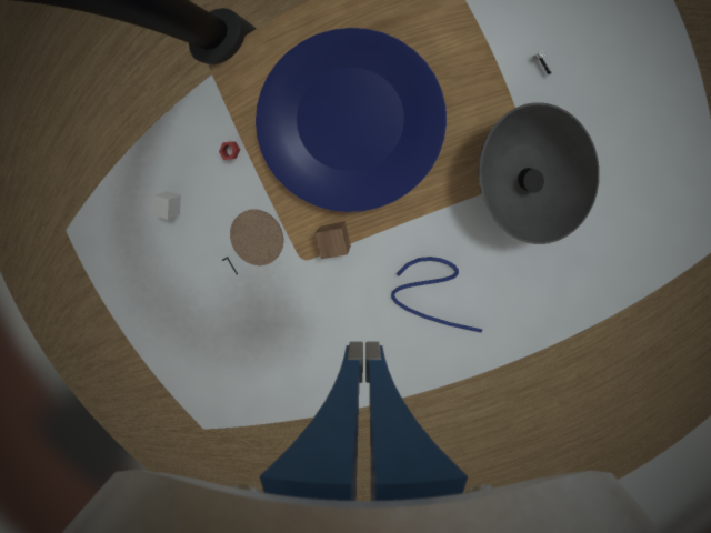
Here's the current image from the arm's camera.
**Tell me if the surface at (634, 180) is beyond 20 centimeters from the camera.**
yes

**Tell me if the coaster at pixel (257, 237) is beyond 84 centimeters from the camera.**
no

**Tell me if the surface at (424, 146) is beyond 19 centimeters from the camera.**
yes

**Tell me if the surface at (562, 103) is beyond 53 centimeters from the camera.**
no

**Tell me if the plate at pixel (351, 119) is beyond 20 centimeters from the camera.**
yes

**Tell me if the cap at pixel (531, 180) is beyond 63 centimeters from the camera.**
no

